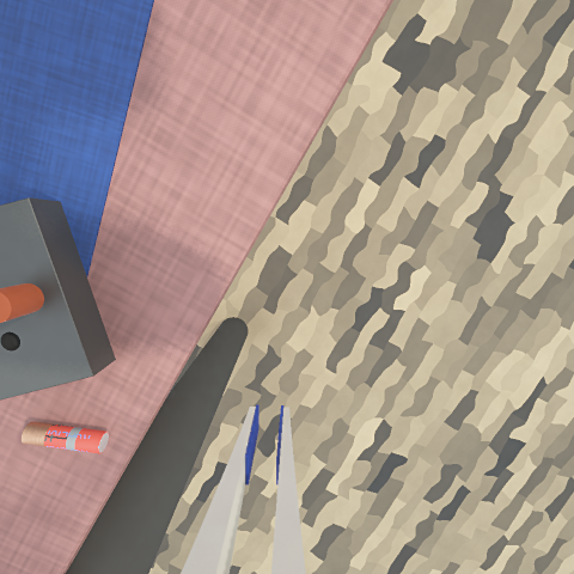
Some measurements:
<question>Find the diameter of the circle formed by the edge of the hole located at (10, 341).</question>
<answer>1.1 centimeters</answer>
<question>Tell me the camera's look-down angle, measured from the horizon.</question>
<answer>81°</answer>
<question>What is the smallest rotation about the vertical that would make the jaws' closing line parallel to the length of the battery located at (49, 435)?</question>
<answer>8°</answer>
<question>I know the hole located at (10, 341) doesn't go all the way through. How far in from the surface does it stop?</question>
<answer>0.8 centimeters</answer>
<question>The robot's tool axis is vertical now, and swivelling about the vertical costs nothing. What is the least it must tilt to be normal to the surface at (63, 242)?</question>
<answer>90°</answer>
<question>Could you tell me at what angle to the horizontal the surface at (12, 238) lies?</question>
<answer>0°</answer>
